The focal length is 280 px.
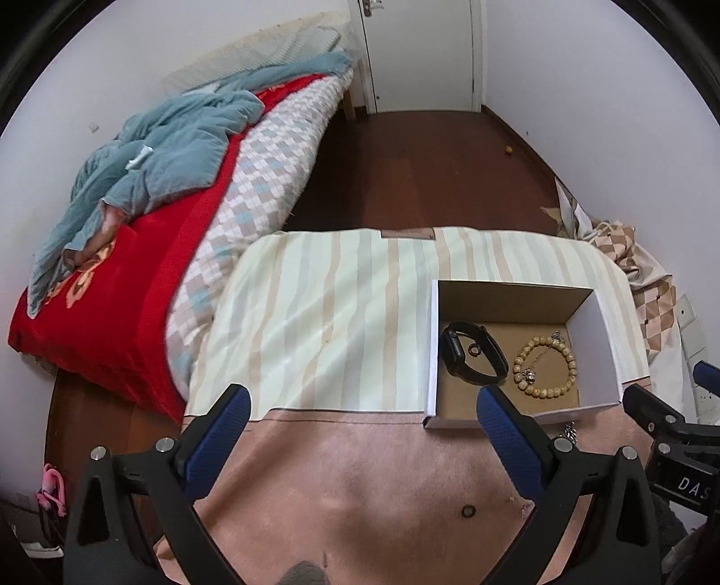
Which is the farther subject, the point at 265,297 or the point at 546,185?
the point at 546,185

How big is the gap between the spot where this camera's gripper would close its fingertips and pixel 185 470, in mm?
90

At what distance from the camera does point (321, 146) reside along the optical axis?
1.53 m

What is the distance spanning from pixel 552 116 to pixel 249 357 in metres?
1.57

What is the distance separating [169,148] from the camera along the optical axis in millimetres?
463

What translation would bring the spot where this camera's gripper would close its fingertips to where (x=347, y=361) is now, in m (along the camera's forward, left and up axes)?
(0.135, 0.014, -0.020)

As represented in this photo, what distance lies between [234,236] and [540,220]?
1.16m

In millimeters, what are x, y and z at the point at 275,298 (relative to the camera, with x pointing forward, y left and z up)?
(336, 108, 9)

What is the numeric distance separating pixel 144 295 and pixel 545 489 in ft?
1.46

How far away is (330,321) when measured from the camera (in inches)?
11.90

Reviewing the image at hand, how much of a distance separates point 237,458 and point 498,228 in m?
1.09

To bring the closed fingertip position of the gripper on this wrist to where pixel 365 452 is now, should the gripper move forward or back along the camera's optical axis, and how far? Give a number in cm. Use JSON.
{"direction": "forward", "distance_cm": 9.8}

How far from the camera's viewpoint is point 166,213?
427 millimetres

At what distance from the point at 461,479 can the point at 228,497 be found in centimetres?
22.2

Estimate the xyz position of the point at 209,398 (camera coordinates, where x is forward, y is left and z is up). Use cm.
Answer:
(26.8, 17.4, -10.6)

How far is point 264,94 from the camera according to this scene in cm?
102.5

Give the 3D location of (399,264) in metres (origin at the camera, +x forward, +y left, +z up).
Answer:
(0.330, -0.045, 0.049)

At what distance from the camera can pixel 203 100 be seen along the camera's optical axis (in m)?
0.62

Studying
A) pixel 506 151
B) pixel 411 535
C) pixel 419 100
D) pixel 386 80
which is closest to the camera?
pixel 411 535

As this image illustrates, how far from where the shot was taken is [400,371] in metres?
0.27

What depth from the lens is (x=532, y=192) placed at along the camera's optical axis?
107.2 cm

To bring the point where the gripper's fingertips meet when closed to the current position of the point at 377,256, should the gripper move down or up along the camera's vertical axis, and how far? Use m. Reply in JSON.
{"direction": "up", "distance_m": 0.096}

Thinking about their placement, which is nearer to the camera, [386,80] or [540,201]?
[540,201]

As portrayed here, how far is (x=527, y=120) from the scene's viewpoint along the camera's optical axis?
112.3 cm

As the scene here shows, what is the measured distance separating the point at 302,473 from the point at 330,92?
1.30 meters

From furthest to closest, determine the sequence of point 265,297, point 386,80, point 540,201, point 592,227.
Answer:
point 386,80
point 540,201
point 592,227
point 265,297
